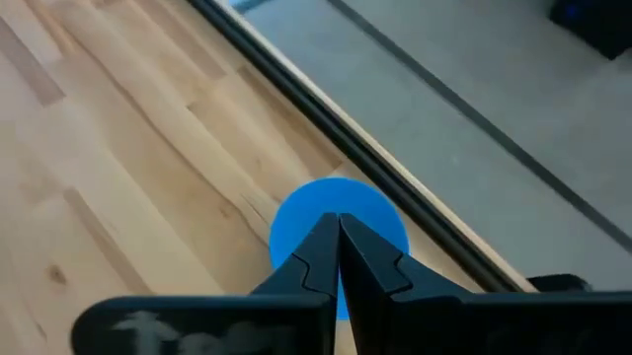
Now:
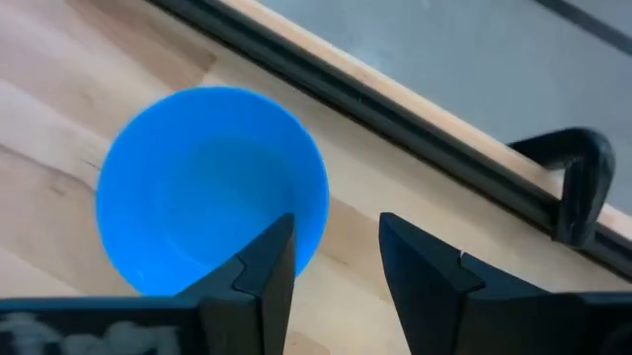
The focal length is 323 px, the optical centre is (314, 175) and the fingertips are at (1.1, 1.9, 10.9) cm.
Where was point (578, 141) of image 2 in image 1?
[569, 282]
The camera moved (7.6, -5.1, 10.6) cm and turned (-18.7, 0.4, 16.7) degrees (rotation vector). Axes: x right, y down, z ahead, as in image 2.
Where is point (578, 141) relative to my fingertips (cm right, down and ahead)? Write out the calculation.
Match in image 1: (569, 282)
Lens distortion: small
With the camera's turn undone = (569, 282) rotated by (18.7, -0.4, -16.7) degrees = (566, 99)
Disparity in y = 99 - 141 = -42 px
Pixels from centre = 99 - 175 = -76 px
Depth = (focal length * move down - pixels from centre * move ahead) / disparity = (323 * (-5.1) - (-76) * 10.6) / (-42) = (-1647.3 - (-805.6)) / (-42) = -841.7 / (-42) = 20.0 cm
Right of the camera: about 16.6 cm
Down from the camera: about -2.1 cm
Offset = (right, down, depth) - fingertips = (16.6, -2.1, 20.0) - (1.1, 1.9, 10.9) = (15.5, -4.0, 9.1) cm
Would the fingertips close on that exact spot? no
